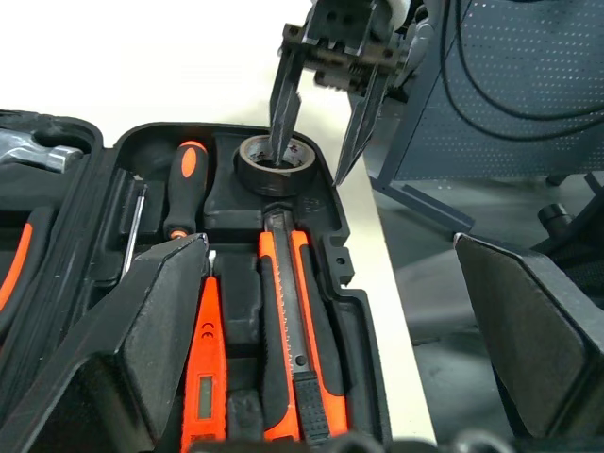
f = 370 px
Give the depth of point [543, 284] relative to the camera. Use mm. 70
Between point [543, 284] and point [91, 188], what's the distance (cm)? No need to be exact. 22
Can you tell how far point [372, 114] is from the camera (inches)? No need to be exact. 9
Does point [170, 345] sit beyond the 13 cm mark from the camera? Nope
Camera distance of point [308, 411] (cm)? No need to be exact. 16
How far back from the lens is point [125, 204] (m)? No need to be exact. 0.22
